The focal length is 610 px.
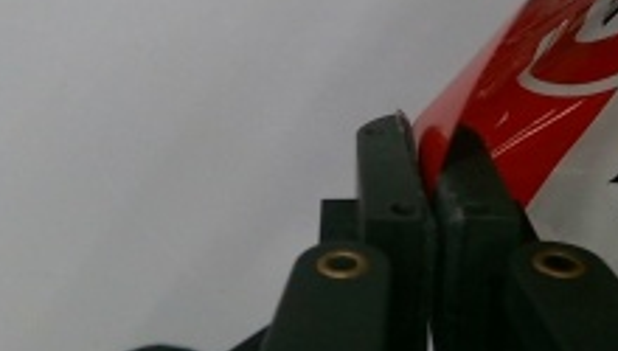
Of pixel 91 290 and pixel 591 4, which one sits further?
pixel 91 290

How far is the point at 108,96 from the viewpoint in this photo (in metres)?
0.224

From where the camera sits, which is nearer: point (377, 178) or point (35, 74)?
point (377, 178)

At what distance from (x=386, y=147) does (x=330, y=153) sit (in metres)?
0.089

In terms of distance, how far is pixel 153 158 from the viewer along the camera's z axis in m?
0.209

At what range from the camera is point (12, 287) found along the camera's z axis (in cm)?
20.5

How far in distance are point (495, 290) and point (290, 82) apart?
0.454ft

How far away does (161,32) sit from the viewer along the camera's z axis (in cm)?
22.9

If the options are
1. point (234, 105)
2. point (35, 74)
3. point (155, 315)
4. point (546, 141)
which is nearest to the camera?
point (546, 141)

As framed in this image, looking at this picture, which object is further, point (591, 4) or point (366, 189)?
point (591, 4)

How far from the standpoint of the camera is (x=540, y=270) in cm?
7.1

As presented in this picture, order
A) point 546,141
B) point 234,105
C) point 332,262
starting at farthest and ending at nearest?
point 234,105, point 546,141, point 332,262

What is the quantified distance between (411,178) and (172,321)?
0.118m

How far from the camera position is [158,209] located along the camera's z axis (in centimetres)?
20.1

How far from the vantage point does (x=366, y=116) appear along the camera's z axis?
7.61 inches

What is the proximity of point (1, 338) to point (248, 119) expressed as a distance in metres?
0.102

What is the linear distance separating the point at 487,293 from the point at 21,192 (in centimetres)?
18.6

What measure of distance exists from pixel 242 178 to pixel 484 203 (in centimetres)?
12.5

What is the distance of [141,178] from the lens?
0.208 meters

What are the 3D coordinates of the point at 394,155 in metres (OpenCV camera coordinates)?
(0.014, -0.003, 0.098)

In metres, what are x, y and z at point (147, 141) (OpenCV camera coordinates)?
(-0.055, -0.012, 0.212)

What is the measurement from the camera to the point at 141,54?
0.748 ft

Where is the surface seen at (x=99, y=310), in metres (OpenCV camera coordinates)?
(-0.064, 0.041, 0.194)
